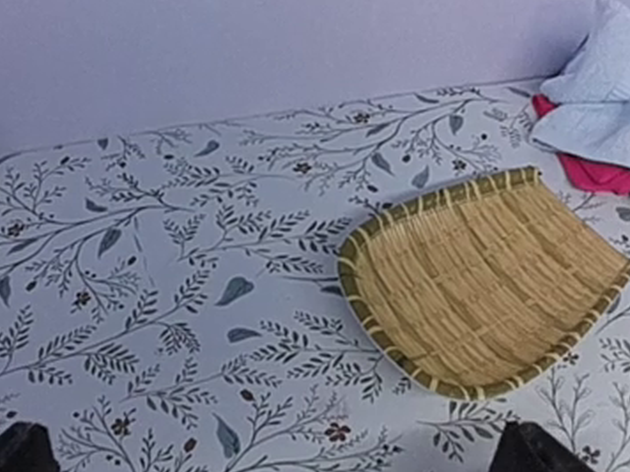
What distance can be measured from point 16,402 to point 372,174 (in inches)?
13.52

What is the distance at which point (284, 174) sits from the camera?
1.734 feet

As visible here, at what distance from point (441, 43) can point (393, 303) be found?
29.2cm

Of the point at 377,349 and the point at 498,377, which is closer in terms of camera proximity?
the point at 498,377

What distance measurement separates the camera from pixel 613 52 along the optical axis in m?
0.49

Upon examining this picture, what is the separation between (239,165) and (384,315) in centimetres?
20.9

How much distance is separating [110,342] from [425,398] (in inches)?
8.67

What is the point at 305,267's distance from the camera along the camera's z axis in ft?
1.50

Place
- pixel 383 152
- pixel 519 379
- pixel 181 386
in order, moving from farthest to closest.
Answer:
pixel 383 152 → pixel 181 386 → pixel 519 379

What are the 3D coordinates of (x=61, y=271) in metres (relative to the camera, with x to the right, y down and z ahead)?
(-0.200, 0.032, 0.451)

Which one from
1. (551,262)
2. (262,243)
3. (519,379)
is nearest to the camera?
(519,379)

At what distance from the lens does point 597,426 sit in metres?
0.36

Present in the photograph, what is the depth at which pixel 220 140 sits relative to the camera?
0.56 meters

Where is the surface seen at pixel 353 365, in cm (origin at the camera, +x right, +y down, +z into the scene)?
(2.6, 8.7, 40.3)

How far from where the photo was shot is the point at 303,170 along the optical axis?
531 millimetres

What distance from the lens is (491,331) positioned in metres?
0.41

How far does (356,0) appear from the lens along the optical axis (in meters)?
0.52

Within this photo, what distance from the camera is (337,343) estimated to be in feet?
1.36

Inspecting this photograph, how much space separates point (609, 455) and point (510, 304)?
131mm

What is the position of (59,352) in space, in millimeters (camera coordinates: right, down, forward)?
(-181, 88, 402)

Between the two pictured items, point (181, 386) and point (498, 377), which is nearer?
point (498, 377)

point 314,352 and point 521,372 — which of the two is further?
point 314,352

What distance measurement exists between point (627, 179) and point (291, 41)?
335 millimetres
